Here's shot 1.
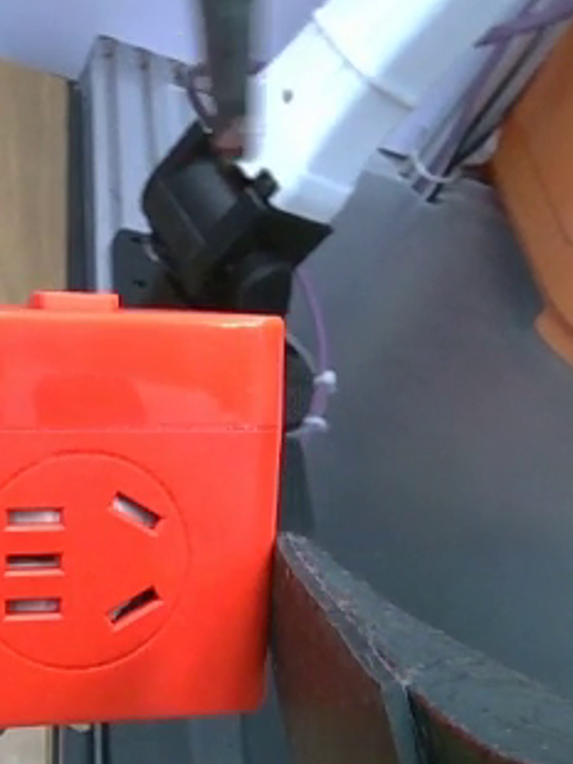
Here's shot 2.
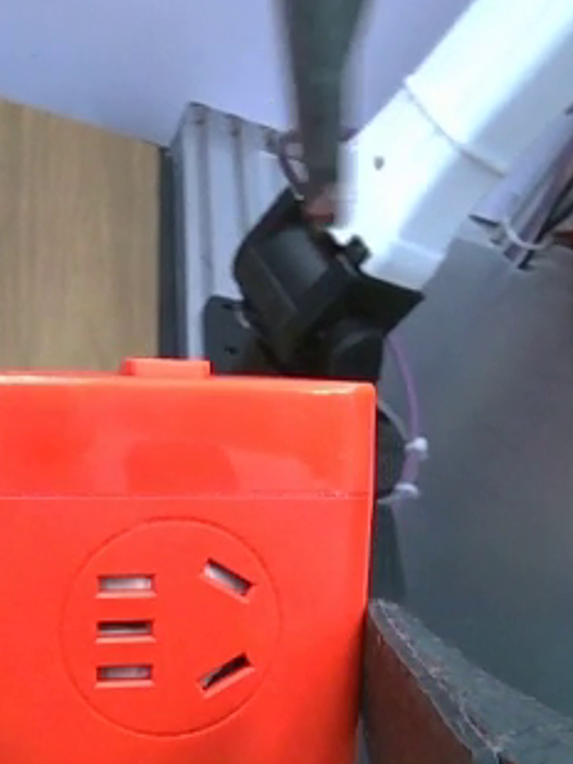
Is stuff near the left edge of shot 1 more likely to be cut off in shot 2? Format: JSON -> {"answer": "no"}
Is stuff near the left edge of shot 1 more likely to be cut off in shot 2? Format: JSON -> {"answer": "no"}
